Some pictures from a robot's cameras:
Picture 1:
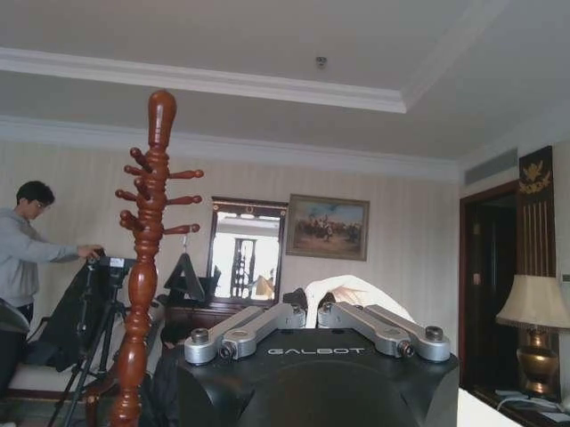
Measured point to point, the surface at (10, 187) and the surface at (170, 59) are 7.2 feet apart.
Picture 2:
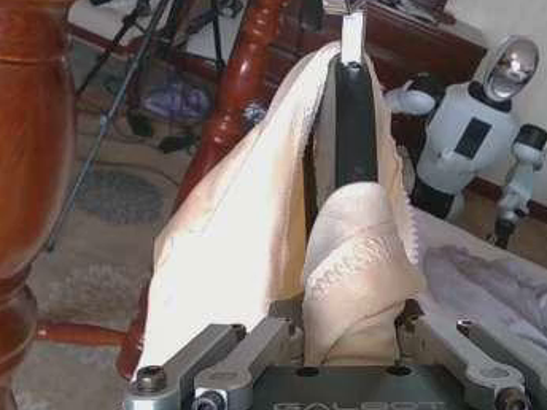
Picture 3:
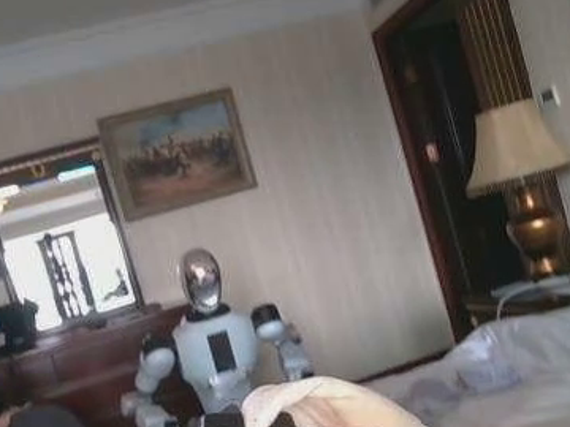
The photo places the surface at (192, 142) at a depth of 12.0 feet.
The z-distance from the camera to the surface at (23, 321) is 9.6 feet.
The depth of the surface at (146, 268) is 11.6 feet.
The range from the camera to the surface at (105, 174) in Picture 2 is 8.3 feet.
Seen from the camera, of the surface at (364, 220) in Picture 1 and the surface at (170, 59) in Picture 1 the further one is the surface at (364, 220) in Picture 1.
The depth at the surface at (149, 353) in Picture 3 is 6.9 feet.
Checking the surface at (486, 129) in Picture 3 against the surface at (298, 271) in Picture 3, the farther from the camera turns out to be the surface at (298, 271) in Picture 3.
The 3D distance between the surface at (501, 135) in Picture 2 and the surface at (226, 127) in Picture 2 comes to 3.8 feet.
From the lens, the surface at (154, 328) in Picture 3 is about 9.9 feet away.
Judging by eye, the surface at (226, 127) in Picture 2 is 4.2 feet from the camera.
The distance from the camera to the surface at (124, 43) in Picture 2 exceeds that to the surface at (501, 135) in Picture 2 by 3.0 feet.
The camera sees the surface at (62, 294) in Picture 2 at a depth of 6.3 feet.
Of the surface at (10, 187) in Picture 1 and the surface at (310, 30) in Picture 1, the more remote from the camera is the surface at (10, 187) in Picture 1.
